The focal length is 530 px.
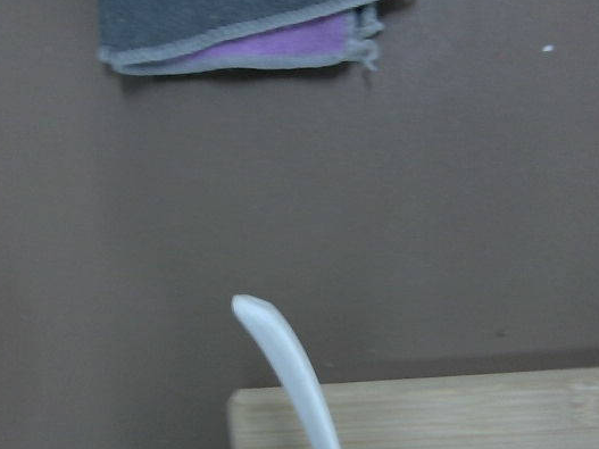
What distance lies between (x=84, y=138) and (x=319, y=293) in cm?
13.0

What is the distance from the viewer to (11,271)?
0.812ft

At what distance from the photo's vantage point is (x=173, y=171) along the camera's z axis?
240 mm

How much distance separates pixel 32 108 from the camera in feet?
0.809

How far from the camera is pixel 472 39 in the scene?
0.228 meters

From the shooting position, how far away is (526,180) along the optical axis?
0.226 metres

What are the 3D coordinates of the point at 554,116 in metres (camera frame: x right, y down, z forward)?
(0.108, -0.046, 0.225)

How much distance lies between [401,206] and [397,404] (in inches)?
3.28

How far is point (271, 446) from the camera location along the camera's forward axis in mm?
217

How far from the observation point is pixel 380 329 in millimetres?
231

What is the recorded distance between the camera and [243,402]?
22.0cm

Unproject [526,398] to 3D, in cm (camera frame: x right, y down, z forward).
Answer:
(9.0, 6.9, 20.8)

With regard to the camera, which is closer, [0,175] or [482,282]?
[482,282]

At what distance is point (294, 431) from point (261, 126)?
132mm

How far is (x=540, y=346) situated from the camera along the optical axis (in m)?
0.225

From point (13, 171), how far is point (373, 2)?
181mm

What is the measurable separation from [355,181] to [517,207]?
70 mm

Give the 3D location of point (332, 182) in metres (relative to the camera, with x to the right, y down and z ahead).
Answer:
(0.015, -0.019, 0.234)

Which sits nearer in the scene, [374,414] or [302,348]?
[374,414]

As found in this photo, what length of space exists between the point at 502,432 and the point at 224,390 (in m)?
0.119
